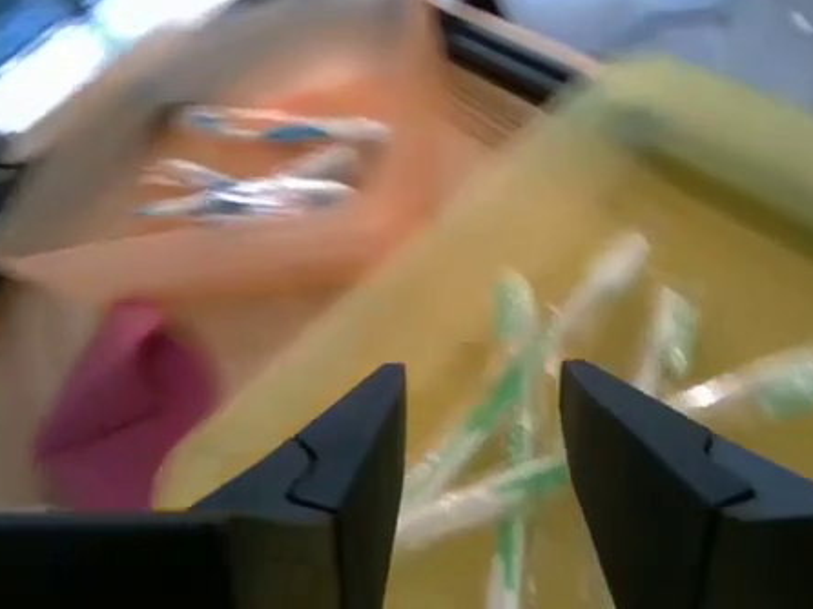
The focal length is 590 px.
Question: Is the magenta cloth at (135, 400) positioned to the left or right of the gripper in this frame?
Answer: Left for the magenta cloth at (135, 400).

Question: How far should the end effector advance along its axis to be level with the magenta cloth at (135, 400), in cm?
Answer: 16.2 cm or so.

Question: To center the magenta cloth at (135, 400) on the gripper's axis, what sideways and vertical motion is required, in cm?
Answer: You'd move 16.5 cm to the left and 10.7 cm down.

